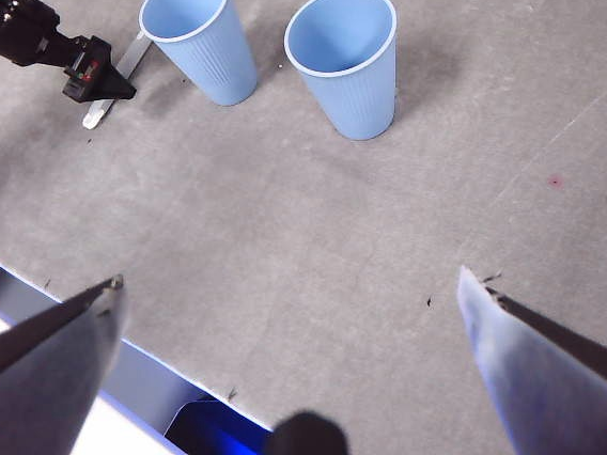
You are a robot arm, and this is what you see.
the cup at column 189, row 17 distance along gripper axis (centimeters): 36.4
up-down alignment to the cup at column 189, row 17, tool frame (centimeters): 6.6 up
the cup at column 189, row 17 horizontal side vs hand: left
